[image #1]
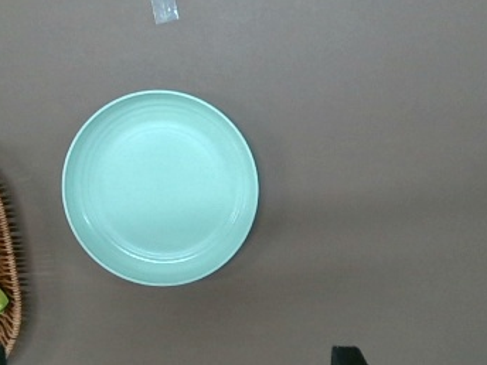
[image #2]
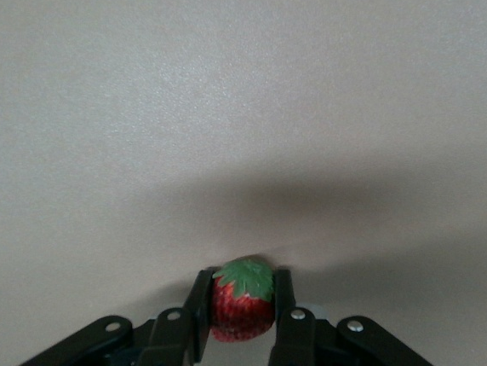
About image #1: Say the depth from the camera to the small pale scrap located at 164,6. Approx. 55.2 centimetres
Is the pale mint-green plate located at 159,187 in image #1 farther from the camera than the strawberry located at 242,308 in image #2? Yep
